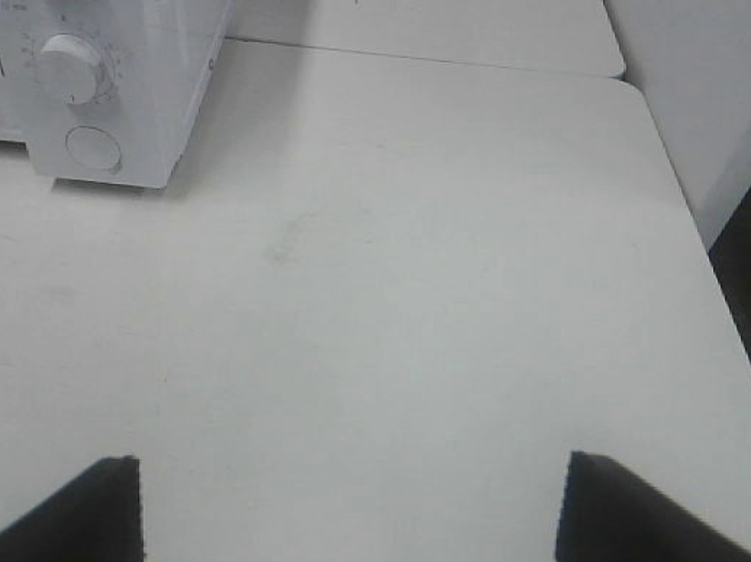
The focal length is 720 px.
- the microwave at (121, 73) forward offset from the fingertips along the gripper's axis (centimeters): 35.9
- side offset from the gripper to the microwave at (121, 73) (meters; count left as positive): 0.130
